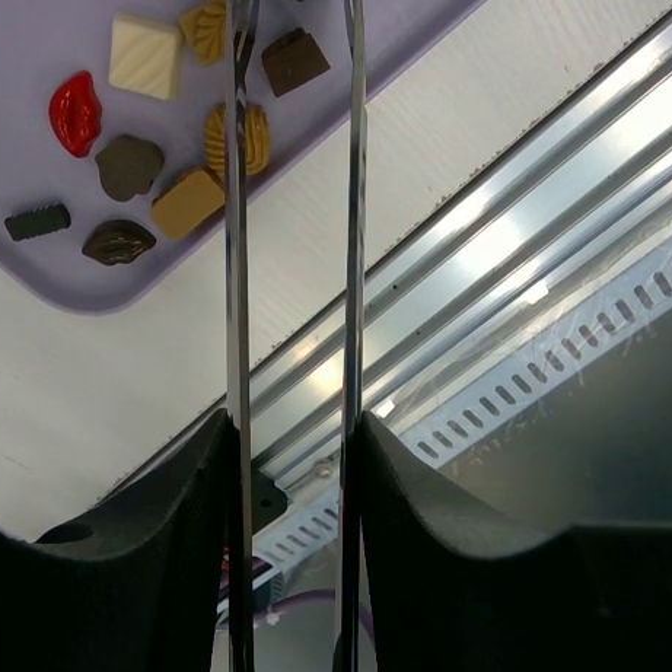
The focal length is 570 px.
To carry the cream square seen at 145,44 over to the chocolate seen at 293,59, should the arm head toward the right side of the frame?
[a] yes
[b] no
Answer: a
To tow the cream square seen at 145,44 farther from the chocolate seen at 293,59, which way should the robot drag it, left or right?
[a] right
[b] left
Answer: b
